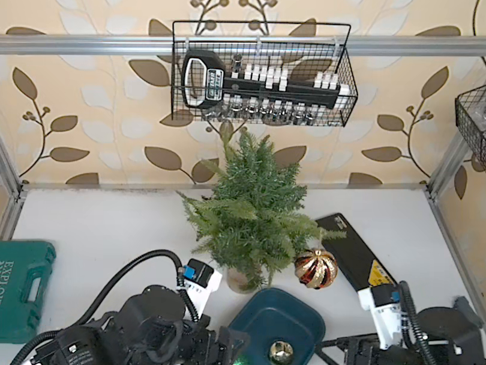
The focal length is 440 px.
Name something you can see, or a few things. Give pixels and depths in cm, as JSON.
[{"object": "black socket tool set", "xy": [210, 80], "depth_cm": 85.9}]
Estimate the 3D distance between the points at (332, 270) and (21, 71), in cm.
80.8
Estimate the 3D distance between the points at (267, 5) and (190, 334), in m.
0.69
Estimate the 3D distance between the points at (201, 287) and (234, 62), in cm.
45.5
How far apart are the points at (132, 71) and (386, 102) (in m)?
0.61
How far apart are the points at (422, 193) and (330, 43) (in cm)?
55.0
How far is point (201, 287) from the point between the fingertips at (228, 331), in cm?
12.5
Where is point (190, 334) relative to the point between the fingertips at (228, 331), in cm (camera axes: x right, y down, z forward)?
-5.7, -2.2, -11.4
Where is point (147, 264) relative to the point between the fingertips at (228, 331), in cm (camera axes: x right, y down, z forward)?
-12.2, -10.6, -2.9
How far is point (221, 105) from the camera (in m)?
0.90
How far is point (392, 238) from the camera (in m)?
1.11
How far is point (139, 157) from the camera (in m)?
1.20
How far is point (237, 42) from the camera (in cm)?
92.0
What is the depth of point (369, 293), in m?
0.66
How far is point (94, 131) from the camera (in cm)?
113.2
